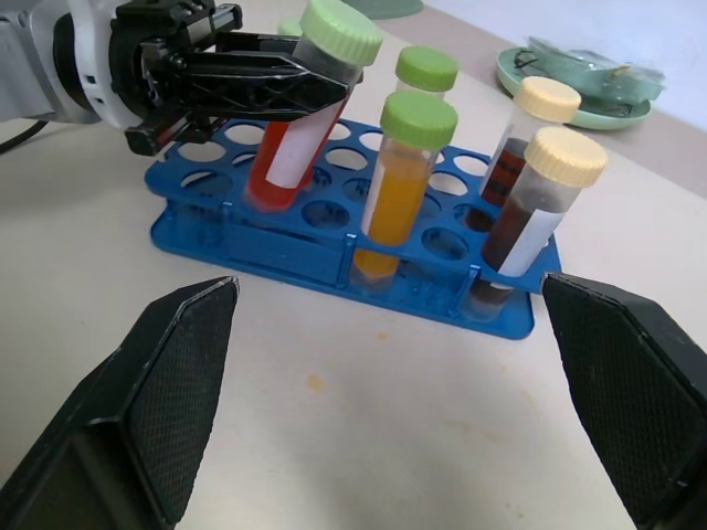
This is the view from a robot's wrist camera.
Tell me how far it is between the yellow-filled tube at (400, 183) and the red tube at (298, 123). Round it. -> 6 centimeters
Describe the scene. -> A rack of capped tubes with colored liquids sits on a pale tabletop. A black robotic gripper reaches in from the upper left near one of the tubes, while two dark gripper fingers frame the bottom of the view. Greenish dishware is in the background.
Can you tell if the yellow-filled tube at (400, 183) is more than 10 centimeters away from the camera? (Y/N) -> Y
Checking: how far is the point at (509, 363) from my camera right now? Round it. -> 26 centimeters
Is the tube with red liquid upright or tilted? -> Tilted.
Who's closer to the camera, the point at (254, 294) or the red tube at (298, 123)? -> the red tube at (298, 123)
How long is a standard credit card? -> A standard credit card is about 8.6 centimeters long.
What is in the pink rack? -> The rack is blue; it holds capped tubes of liquid.
